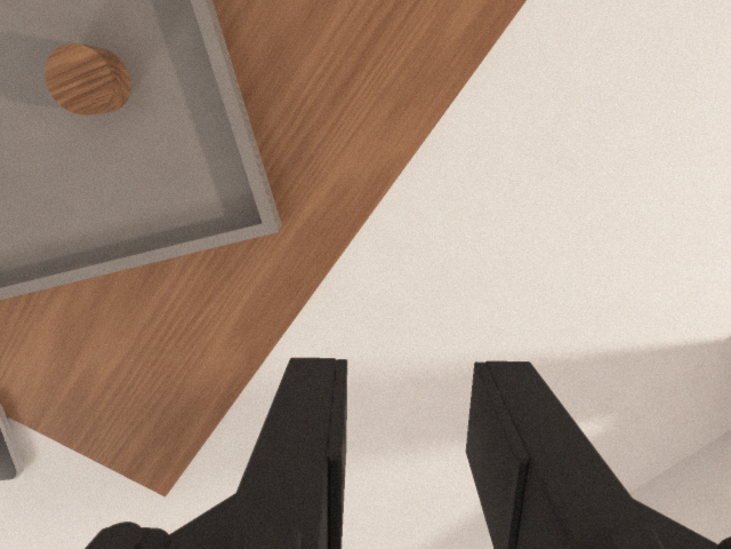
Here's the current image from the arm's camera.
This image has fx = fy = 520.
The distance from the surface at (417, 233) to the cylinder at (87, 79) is 21.7 cm.
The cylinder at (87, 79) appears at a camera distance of 29.0 cm.
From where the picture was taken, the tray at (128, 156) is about 32.8 cm away.
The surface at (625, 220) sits 35.1 cm from the camera.
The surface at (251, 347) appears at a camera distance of 37.8 cm.
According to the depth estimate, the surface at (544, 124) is 32.9 cm from the camera.
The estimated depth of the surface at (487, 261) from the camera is 36.0 cm.
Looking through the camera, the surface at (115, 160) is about 32.9 cm away.
